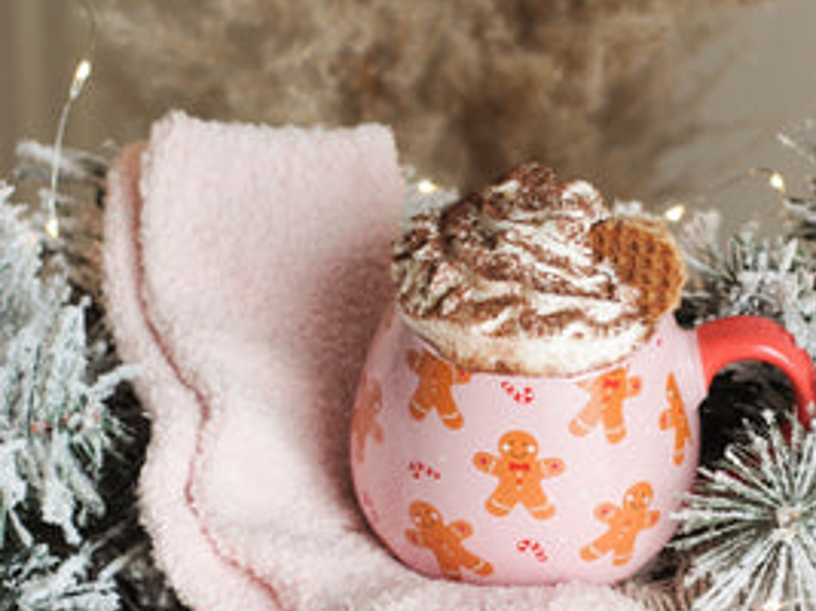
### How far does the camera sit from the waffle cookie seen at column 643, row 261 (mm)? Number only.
600

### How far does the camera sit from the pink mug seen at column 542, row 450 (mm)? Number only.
594

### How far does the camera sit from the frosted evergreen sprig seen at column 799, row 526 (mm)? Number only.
597

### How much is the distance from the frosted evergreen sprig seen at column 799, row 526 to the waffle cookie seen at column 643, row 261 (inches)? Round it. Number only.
3

